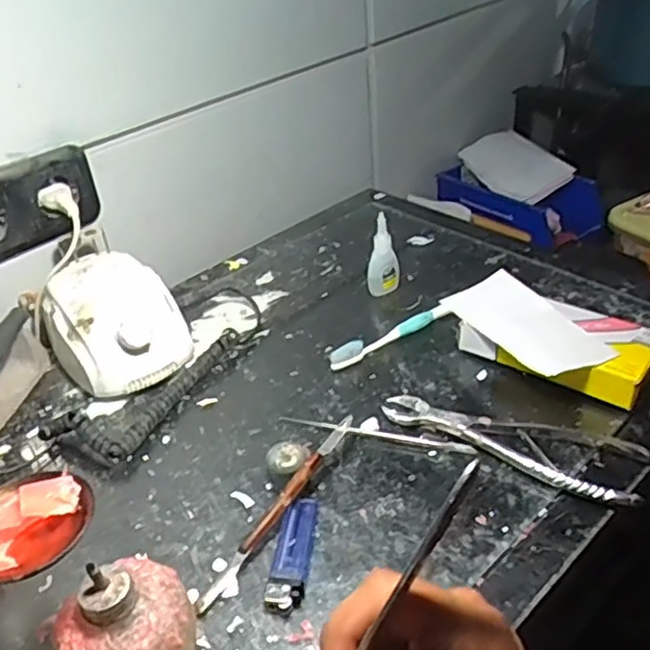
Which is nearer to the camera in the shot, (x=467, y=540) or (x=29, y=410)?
(x=467, y=540)

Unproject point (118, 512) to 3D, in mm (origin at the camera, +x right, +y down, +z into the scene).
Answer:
(-149, 136, 489)

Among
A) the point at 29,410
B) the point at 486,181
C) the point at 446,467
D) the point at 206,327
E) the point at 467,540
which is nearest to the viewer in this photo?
the point at 467,540

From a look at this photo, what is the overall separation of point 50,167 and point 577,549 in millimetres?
536

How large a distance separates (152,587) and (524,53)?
3.135 feet

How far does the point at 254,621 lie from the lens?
0.413 m

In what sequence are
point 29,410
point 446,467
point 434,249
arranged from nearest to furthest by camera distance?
point 446,467 → point 29,410 → point 434,249

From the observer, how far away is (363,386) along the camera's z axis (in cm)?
57.8

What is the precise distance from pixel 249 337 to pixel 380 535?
0.840 feet

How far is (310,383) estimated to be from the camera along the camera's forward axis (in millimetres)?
588

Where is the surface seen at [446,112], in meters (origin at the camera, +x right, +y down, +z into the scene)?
(0.189, -0.330, 1.048)

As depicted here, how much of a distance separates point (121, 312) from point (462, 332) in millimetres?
294

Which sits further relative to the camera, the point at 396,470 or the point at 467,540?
the point at 396,470

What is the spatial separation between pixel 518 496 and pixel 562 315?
0.593 feet

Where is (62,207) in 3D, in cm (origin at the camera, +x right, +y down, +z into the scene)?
(-24.1, -10.8, 61.8)

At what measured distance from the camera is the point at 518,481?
48.6cm

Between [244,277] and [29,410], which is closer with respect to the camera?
[29,410]

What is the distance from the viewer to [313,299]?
27.51 inches

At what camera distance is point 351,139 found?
2.921 ft

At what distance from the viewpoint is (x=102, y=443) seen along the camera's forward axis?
0.521 meters

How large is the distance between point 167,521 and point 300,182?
51.3 cm

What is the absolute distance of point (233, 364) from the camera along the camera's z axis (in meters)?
0.620

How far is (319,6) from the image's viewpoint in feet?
2.672
